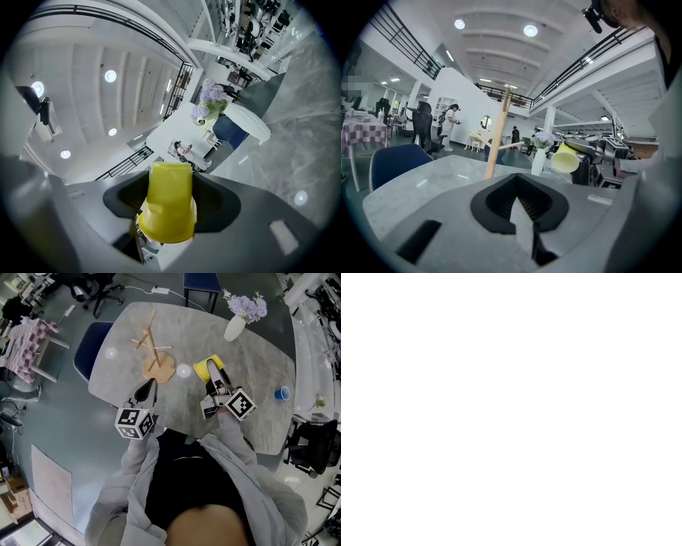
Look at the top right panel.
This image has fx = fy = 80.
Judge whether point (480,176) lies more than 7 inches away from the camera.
yep
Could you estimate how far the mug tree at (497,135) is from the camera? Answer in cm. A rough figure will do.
19 centimeters
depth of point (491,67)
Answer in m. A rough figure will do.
5.32 meters
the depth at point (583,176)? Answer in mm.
160 millimeters
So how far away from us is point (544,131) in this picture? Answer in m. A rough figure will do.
2.81 meters
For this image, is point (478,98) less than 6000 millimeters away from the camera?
yep
